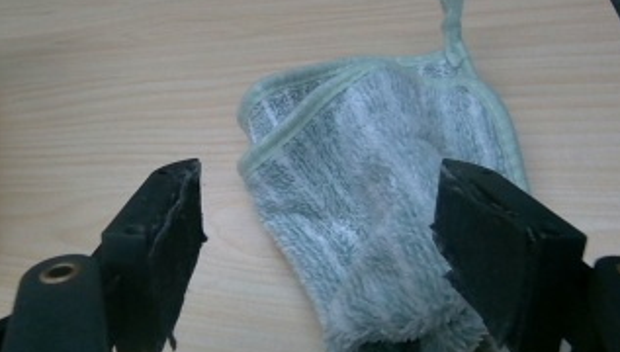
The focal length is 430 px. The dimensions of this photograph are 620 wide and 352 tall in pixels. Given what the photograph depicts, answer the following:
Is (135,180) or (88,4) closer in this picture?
(135,180)

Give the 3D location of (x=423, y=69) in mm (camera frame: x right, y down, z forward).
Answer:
(59, -56, 224)

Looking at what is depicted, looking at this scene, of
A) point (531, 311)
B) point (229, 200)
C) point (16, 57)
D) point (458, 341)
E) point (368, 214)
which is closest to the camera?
point (531, 311)

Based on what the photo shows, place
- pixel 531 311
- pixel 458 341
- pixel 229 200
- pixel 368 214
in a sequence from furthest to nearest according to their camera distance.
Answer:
1. pixel 229 200
2. pixel 368 214
3. pixel 458 341
4. pixel 531 311

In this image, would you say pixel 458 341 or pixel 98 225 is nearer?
pixel 458 341

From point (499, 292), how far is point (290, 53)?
24.0 cm

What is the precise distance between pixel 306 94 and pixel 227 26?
6.46 inches

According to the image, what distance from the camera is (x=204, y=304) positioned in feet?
0.614

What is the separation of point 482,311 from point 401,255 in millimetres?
49

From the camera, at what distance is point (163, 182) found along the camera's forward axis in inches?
3.31

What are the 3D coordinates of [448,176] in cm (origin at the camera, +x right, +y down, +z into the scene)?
(2.8, 0.0, 8.9)

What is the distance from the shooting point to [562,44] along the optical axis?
245 mm

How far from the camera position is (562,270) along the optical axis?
6.6cm

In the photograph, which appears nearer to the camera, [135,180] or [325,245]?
[325,245]

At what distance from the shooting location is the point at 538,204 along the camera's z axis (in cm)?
7.5

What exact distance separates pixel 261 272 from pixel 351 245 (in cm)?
4.5

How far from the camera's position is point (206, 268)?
0.197 metres

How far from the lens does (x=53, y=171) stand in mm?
257

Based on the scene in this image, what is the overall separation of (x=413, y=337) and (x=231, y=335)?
88mm

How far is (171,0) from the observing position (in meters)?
0.365

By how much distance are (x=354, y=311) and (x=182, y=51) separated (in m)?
0.252

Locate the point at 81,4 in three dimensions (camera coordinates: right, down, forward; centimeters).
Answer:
(-22.5, -16.8, 39.5)

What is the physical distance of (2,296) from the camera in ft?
0.679
